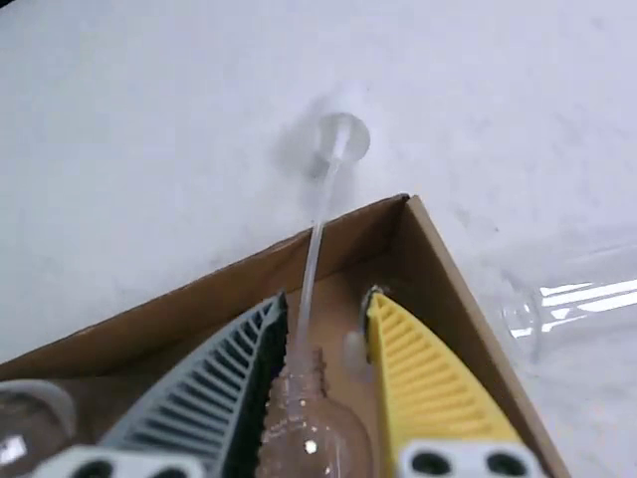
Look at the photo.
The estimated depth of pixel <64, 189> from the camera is 23 centimeters.
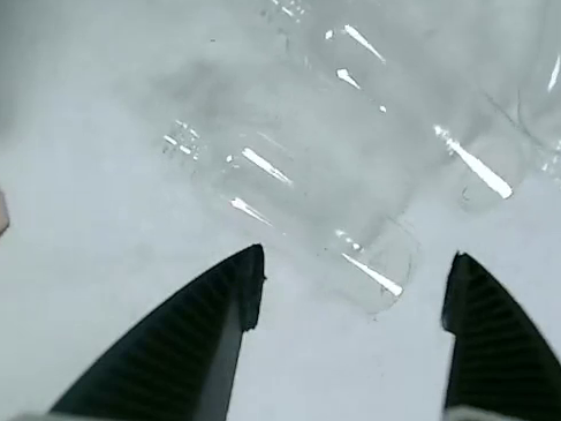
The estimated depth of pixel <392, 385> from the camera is 30 centimeters.
